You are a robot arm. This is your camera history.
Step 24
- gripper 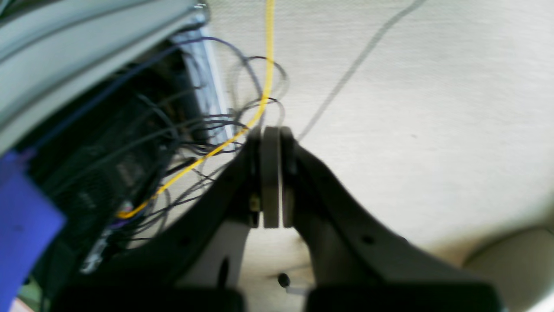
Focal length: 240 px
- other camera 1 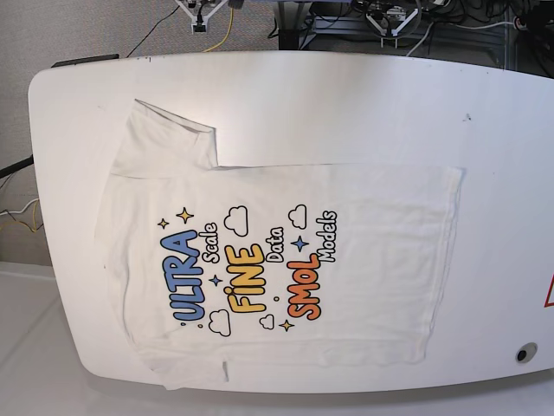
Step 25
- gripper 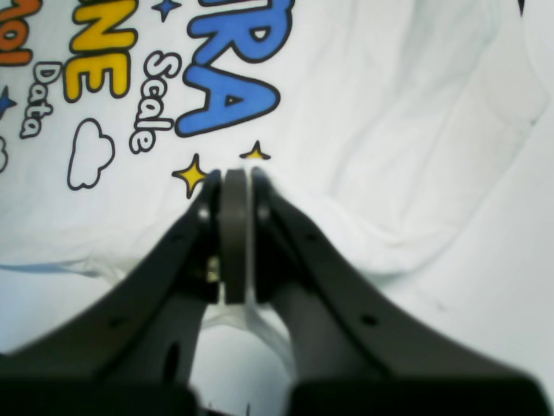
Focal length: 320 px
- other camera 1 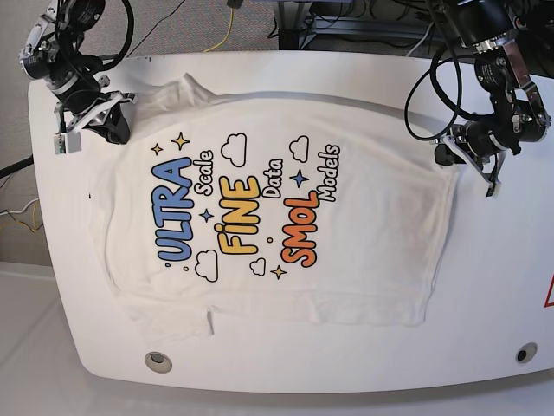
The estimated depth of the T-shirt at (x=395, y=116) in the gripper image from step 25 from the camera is 21.3 centimeters.
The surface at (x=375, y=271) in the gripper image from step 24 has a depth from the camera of 4.9 centimeters.
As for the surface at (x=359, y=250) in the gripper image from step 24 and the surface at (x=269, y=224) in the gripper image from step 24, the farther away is the surface at (x=269, y=224) in the gripper image from step 24.
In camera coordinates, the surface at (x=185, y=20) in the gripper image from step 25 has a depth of 25.7 centimeters.
